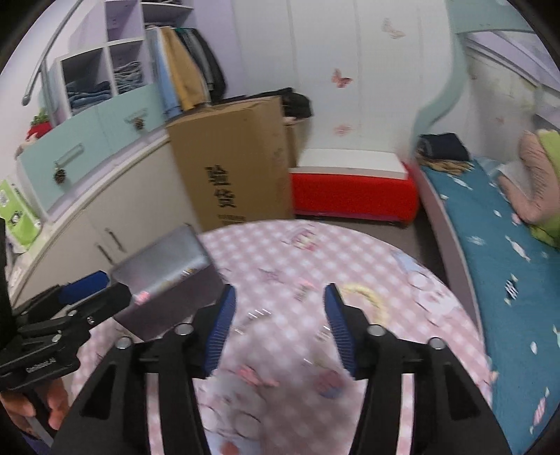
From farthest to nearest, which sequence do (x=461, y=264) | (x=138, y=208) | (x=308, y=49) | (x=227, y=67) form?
(x=227, y=67) → (x=308, y=49) → (x=138, y=208) → (x=461, y=264)

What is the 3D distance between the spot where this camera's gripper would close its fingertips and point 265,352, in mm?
122

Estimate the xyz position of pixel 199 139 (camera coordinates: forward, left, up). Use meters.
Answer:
(0.777, 0.334, 0.386)

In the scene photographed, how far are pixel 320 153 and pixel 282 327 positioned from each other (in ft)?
4.267

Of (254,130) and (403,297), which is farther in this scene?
(254,130)

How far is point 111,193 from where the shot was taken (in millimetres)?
599

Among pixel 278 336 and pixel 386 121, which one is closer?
pixel 278 336

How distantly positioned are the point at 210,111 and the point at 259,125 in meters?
0.249

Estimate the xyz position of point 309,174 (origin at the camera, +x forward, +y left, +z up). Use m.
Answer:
(1.187, -0.159, 0.338)

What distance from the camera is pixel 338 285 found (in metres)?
0.260

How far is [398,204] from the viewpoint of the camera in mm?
1142

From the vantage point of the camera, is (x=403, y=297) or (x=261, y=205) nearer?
(x=403, y=297)

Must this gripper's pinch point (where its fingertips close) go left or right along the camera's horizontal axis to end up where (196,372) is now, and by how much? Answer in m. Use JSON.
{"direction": "left", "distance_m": 0.031}

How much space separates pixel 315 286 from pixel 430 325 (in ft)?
0.511

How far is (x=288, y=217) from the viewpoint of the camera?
1199 millimetres

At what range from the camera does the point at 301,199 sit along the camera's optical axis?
1.289m

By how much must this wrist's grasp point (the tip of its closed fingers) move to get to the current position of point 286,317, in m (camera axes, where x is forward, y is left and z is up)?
(0.109, -0.005, -0.059)

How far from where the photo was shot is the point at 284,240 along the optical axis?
33.1cm

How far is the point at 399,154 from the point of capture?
4.158 ft

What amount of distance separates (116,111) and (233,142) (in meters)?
0.557

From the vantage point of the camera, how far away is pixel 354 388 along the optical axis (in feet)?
0.540

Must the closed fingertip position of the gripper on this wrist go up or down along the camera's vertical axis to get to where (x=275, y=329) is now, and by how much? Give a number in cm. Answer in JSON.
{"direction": "down", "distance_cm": 7.1}

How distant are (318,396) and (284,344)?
70 millimetres

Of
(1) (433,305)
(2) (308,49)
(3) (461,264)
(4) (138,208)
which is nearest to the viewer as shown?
(1) (433,305)

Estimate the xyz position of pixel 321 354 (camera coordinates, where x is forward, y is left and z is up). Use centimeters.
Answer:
(19.9, -4.2, -12.5)

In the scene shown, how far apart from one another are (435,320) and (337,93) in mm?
1357

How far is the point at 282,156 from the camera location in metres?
0.982
